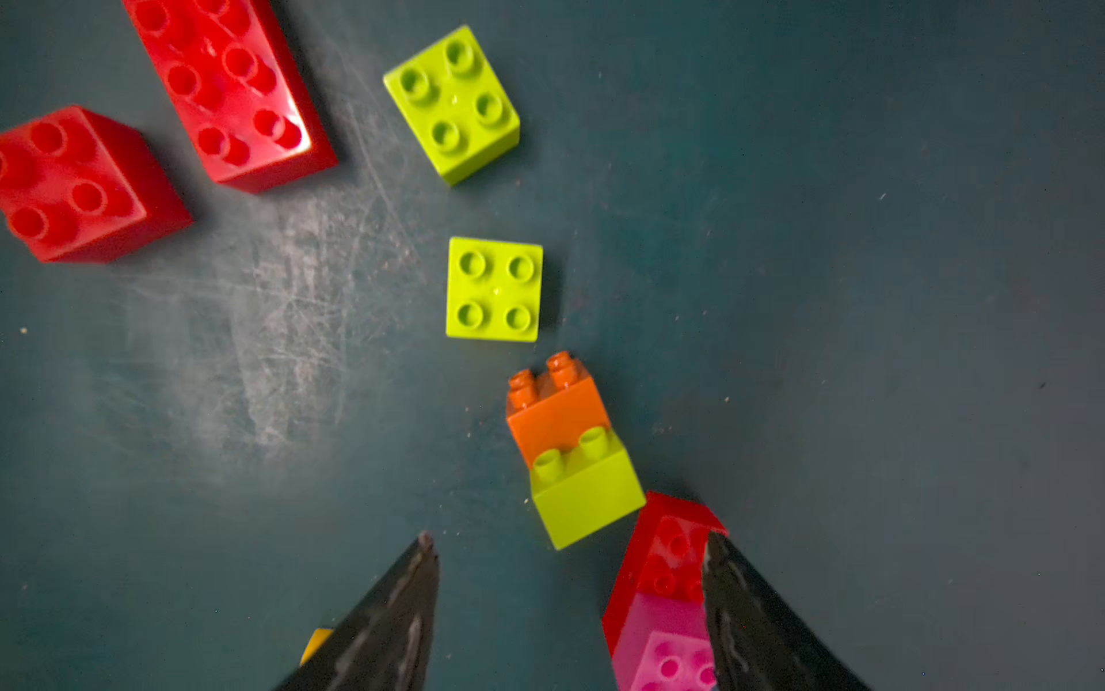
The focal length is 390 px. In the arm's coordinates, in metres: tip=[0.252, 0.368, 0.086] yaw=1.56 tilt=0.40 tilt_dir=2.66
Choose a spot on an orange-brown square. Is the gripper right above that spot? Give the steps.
Orange-brown square: pixel (556, 412)
Spot straight below the gripper: (542, 502)
Error right in the picture ~ 0.006 m
Error up in the picture ~ 0.024 m
Picture right, in the arm's axes = (cos(yaw), sin(yaw)) = (cos(1.56), sin(1.56)) = (0.011, 1.000)
Picture up, in the arm's axes = (-sin(yaw), cos(yaw)) = (-1.000, 0.011)
Move = error right * picture right + error up * picture up = 0.006 * (0.011, 1.000) + 0.024 * (-1.000, 0.011) = (-0.024, 0.006) m
Goal = tip + move = (0.252, 0.368) + (-0.024, 0.006) = (0.228, 0.374) m
Length of the move = sqrt((-0.024)**2 + 0.006**2) = 0.025 m
Lined up (within 0.02 m)? 0.025 >= 0.02, so no
